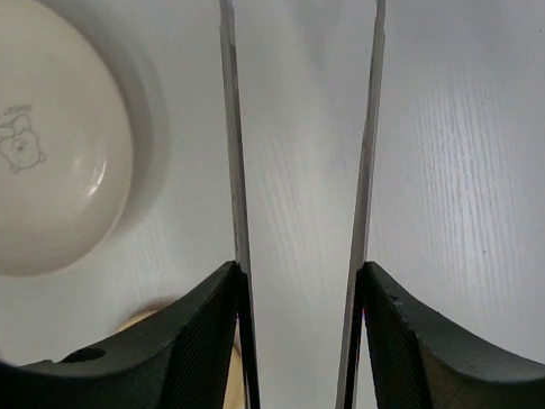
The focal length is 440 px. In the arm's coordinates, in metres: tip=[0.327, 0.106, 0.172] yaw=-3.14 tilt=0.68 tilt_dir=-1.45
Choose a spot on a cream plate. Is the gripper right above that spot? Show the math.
Cream plate: at (42, 141)
Where the gripper would land: (323, 192)
Offset right in the image ≈ -0.202 m
Offset up in the image ≈ 0.034 m
Image right, in the arm's axes = (cos(yaw), sin(yaw)) = (cos(-3.14), sin(-3.14)) = (-1.000, -0.002)
Image up, in the arm's axes = (-sin(yaw), cos(yaw)) = (0.002, -1.000)
Move = offset right × image right + offset up × image up = -0.202 × (-1.000, -0.002) + 0.034 × (0.002, -1.000) = (0.202, -0.034) m
Target = tip + move = (0.327, 0.106) + (0.202, -0.034) = (0.529, 0.072) m
Length of the move = √(0.202² + (-0.034)²) = 0.205 m
Lined up (within 0.02 m)? 0.205 ≥ 0.02, so no
